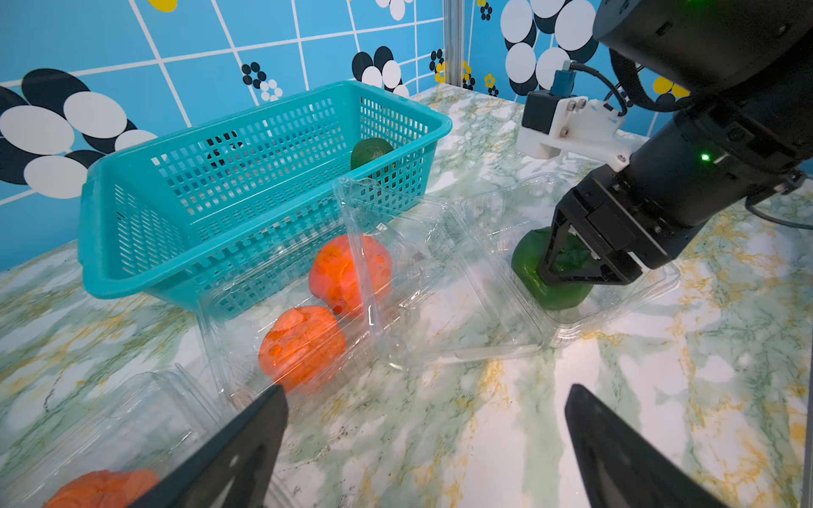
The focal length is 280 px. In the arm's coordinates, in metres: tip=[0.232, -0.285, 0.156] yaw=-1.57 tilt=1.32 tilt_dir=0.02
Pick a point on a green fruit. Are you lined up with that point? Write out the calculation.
Green fruit: pixel (374, 147)
Spot straight below the gripper: (434, 493)
Gap right in the image ≈ -0.065 m
Gap up in the image ≈ 0.319 m
Image right, in the arm's axes = (cos(yaw), sin(yaw)) = (cos(-1.57), sin(-1.57)) = (0.001, -1.000)
Image up, in the arm's axes = (-sin(yaw), cos(yaw)) = (1.000, 0.001)
Move = gap right × image right + gap up × image up = -0.065 × (0.001, -1.000) + 0.319 × (1.000, 0.001) = (0.319, 0.065) m
Target = tip + move = (0.232, -0.285) + (0.319, 0.065) = (0.551, -0.220) m
Distance to move = √(0.319² + 0.065²) = 0.326 m
Lined up (within 0.02 m)? 0.326 ≥ 0.02, so no
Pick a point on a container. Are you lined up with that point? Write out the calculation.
Container: pixel (512, 210)
Spot straight below the gripper: (434, 493)
Gap right in the image ≈ 0.117 m
Gap up in the image ≈ 0.278 m
Image right, in the arm's axes = (cos(yaw), sin(yaw)) = (cos(-1.57), sin(-1.57)) = (0.001, -1.000)
Image up, in the arm's axes = (-sin(yaw), cos(yaw)) = (1.000, 0.001)
Move = gap right × image right + gap up × image up = 0.117 × (0.001, -1.000) + 0.278 × (1.000, 0.001) = (0.278, -0.117) m
Target = tip + move = (0.232, -0.285) + (0.278, -0.117) = (0.510, -0.402) m
Distance to move = √(0.278² + (-0.117)²) = 0.302 m
Lined up (within 0.02 m)? 0.302 ≥ 0.02, so no
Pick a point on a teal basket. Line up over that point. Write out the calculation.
Teal basket: pixel (201, 202)
Spot straight below the gripper: (434, 493)
Gap right in the image ≈ -0.318 m
Gap up in the image ≈ 0.297 m
Image right, in the arm's axes = (cos(yaw), sin(yaw)) = (cos(-1.57), sin(-1.57)) = (0.001, -1.000)
Image up, in the arm's axes = (-sin(yaw), cos(yaw)) = (1.000, 0.001)
Move = gap right × image right + gap up × image up = -0.318 × (0.001, -1.000) + 0.297 × (1.000, 0.001) = (0.297, 0.318) m
Target = tip + move = (0.232, -0.285) + (0.297, 0.318) = (0.529, 0.033) m
Distance to move = √(0.297² + 0.318²) = 0.435 m
Lined up before moving (within 0.02 m)? 0.435 ≥ 0.02, so no
